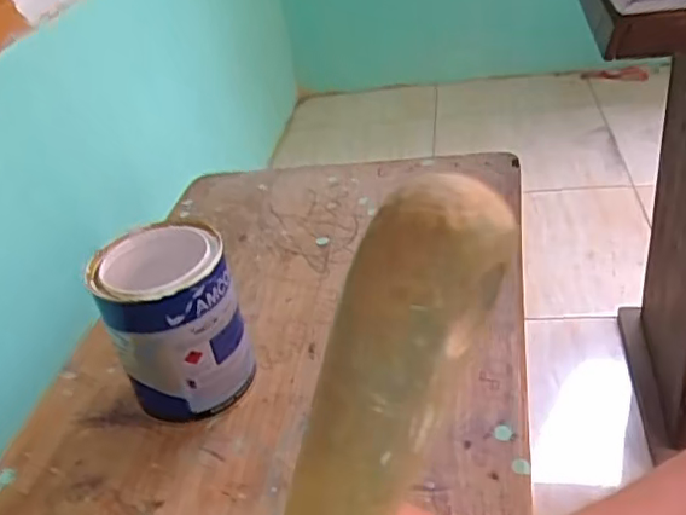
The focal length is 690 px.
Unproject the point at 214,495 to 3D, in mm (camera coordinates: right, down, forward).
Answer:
(-88, 163, 475)

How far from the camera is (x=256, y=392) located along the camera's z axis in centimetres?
55.6

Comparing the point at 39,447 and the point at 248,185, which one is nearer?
the point at 39,447

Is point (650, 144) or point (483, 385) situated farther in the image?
point (650, 144)

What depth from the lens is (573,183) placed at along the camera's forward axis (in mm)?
1441

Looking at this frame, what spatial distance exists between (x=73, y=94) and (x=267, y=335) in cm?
112.3

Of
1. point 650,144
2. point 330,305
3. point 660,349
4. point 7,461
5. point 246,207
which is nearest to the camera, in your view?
point 7,461

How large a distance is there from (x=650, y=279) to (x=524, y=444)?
1.829 ft

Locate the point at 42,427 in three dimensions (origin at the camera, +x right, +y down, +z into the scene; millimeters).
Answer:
(-243, 137, 560)

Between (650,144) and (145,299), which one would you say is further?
(650,144)

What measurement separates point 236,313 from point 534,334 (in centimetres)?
67.4

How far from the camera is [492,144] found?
169.2 centimetres

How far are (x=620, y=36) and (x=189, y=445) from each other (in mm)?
407

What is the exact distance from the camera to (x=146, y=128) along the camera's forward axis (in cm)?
177.6

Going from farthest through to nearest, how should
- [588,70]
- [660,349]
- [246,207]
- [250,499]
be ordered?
[588,70] → [660,349] → [246,207] → [250,499]

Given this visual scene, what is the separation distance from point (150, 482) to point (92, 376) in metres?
0.146

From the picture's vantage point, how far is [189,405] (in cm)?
52.4

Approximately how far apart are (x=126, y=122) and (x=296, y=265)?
1218 millimetres

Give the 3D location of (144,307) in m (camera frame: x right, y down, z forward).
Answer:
(-0.138, 0.035, 0.481)

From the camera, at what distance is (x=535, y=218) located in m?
1.343

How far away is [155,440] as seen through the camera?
1.723ft

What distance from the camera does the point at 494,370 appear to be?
529mm

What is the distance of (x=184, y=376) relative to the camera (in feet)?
1.685
